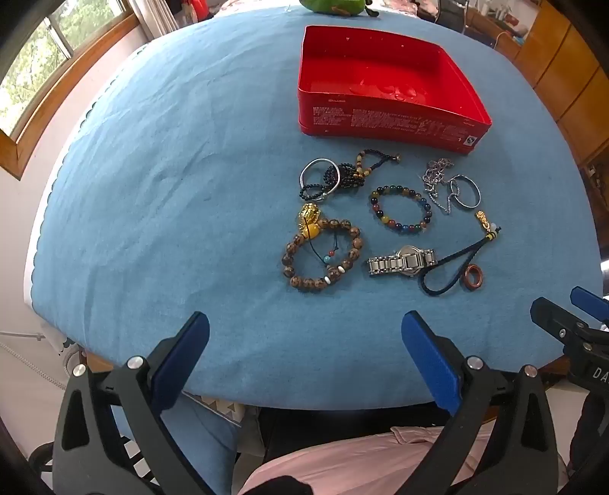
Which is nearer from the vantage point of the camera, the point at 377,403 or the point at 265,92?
the point at 377,403

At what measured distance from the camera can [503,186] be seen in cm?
24.6

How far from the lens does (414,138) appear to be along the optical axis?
0.248m

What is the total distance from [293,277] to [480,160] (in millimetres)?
313

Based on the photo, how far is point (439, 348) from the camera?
7.4cm

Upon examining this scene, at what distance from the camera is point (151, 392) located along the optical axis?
0.180 feet

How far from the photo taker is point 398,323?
21.0 cm

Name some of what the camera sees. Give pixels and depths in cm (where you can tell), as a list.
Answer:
- multicolour bracelet (400,209)
- cloth (171,190): 25.5 cm
- red tin (385,82): 29.5 cm
- steel watch (403,261): 21.9 cm
- red-brown ring (475,277)
- dark cord (452,266)

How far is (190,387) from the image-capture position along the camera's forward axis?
0.200m

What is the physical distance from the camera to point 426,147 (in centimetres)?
26.0

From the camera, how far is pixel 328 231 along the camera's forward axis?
235mm

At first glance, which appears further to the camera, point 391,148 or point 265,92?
point 265,92

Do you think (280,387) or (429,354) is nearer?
(429,354)

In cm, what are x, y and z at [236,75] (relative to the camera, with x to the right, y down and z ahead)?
(-12.0, -30.2, 30.8)

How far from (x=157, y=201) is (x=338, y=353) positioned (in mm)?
277

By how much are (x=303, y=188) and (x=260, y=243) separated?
0.243ft

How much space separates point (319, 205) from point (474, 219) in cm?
19.5

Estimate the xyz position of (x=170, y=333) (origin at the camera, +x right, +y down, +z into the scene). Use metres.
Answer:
(-0.147, 0.089, 0.212)
